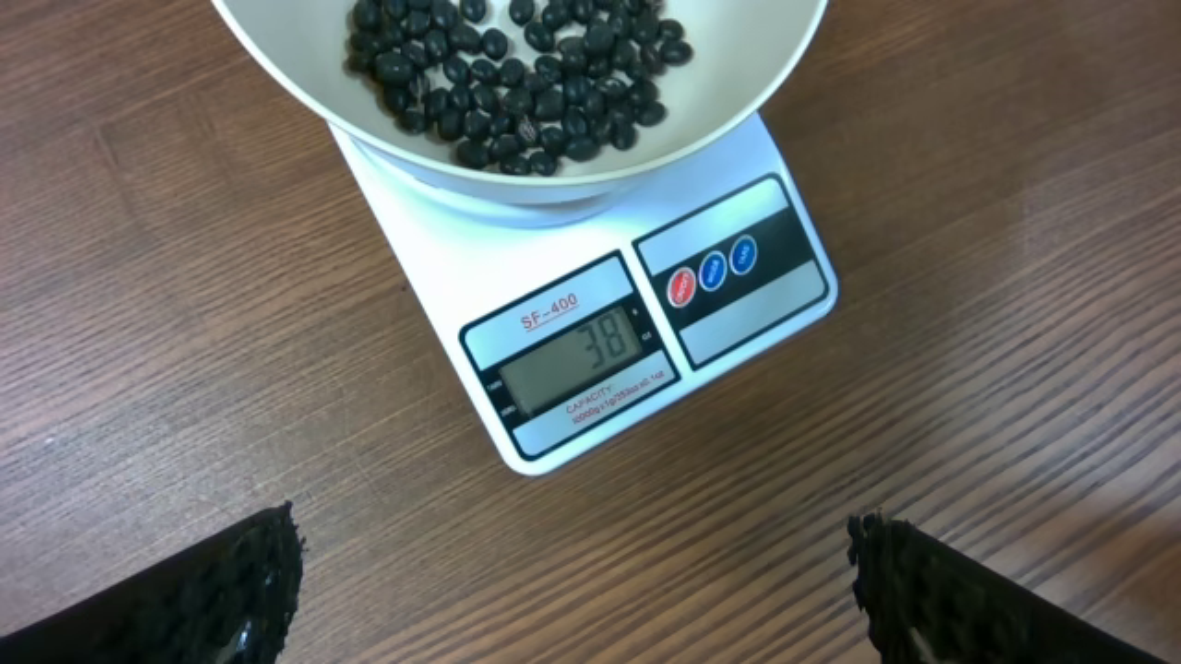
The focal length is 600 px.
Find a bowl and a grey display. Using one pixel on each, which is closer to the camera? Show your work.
Bowl: at (748, 35), depth ≈ 18.5 cm
Grey display: at (596, 347), depth ≈ 22.5 cm
Depths: 18.5 < 22.5
Closer: bowl
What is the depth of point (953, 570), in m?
0.08
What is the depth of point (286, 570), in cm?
9.2
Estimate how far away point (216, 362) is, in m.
0.22
